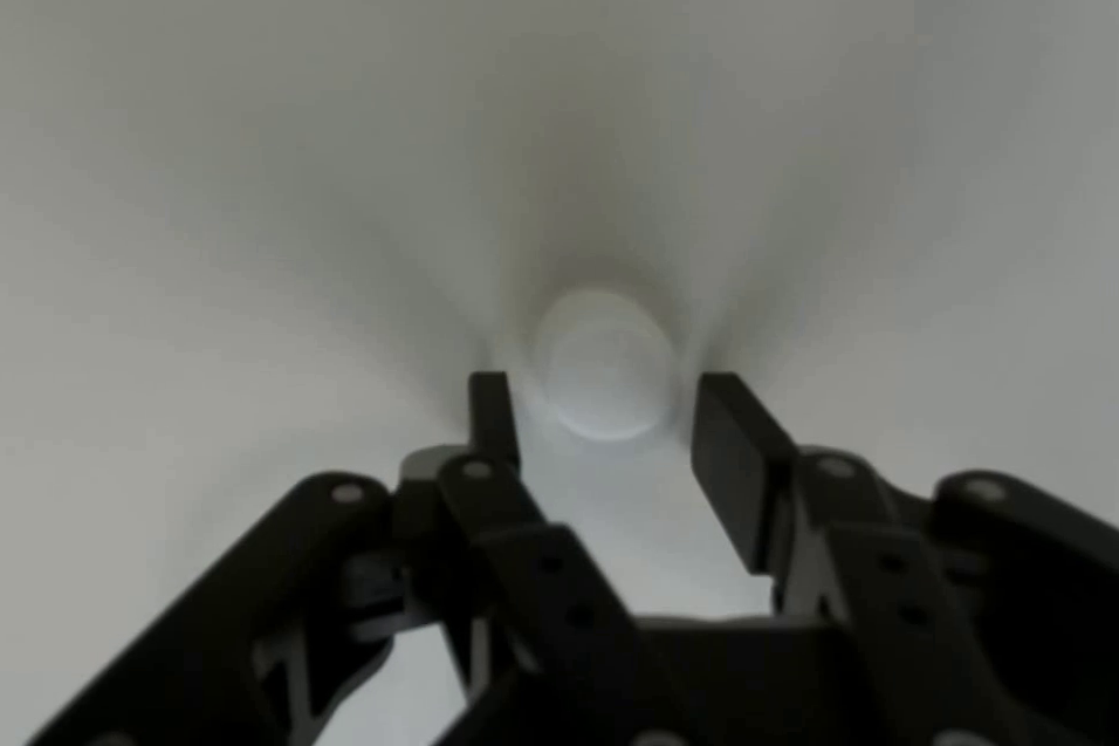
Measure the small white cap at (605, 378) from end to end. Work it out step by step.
Real span ≈ 2.9 cm
Edges: (605, 291), (605, 440)
Apparent span = 440 - 291 = 149 px
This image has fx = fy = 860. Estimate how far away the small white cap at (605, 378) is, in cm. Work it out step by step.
Distance = focal length * real span / apparent span = 860 * 2.9 / 149 = 16.7 cm
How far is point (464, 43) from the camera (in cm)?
15.4
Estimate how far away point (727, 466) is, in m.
0.152
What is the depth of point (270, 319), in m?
0.168
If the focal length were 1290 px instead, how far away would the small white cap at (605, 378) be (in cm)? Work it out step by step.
Distance = focal length * real span / apparent span = 1290 * 2.9 / 149 = 25.1 cm
